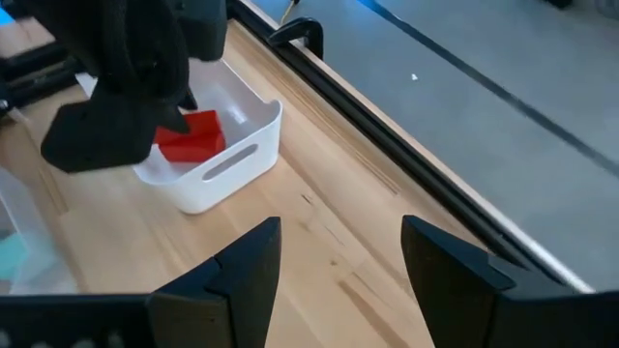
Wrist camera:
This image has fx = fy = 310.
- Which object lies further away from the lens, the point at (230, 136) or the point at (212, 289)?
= point at (230, 136)
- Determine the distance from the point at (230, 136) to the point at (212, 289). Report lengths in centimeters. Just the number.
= 33.0
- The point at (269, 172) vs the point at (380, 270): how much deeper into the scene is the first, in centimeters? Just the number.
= 5.1
